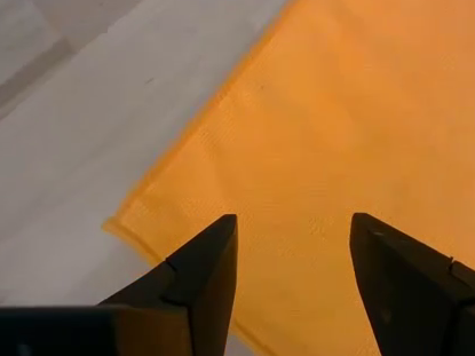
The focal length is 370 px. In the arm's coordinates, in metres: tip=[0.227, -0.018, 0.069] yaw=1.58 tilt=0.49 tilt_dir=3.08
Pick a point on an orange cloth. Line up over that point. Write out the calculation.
Orange cloth: at (416, 108)
Going straight down, the gripper lands at: (271, 228)
Offset right in the picture ≈ 0.077 m
Offset up in the picture ≈ 0.062 m
Picture right, in the arm's axes = (cos(yaw), sin(yaw)) = (cos(1.58), sin(1.58)) = (-0.009, 1.000)
Picture up, in the arm's axes = (-sin(yaw), cos(yaw)) = (-1.000, -0.009)
Move = offset right * picture right + offset up * picture up = 0.077 * (-0.009, 1.000) + 0.062 * (-1.000, -0.009) = (-0.063, 0.076) m
New position = tip + move = (0.227, -0.018) + (-0.063, 0.076) = (0.164, 0.058) m
Length of the move = sqrt((-0.063)^2 + 0.076^2) = 0.099 m
Lined up before the move (within 0.02 m)? 0.099 >= 0.02, so no
